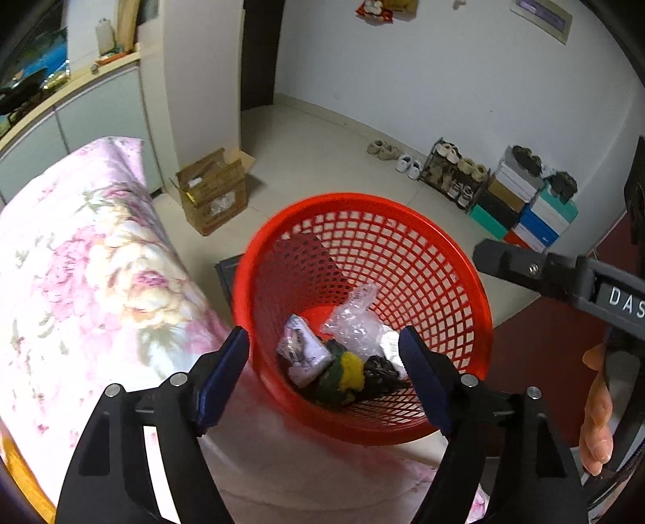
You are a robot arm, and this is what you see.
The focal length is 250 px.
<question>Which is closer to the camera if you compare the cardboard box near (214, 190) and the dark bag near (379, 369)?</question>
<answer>the dark bag</answer>
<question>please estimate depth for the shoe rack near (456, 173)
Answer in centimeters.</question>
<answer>About 129.7 cm from the camera.</answer>
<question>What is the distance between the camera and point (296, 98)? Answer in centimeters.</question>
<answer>I'd say 181.0 cm.</answer>
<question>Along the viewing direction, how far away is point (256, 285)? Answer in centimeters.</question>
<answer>Approximately 16.9 cm.</answer>
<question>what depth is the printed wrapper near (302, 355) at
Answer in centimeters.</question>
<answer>Roughly 23.7 cm from the viewpoint.</answer>
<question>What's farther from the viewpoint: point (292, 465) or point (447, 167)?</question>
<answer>Point (447, 167).</answer>
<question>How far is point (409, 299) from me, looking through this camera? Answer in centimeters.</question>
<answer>Its depth is about 27.3 cm.</answer>
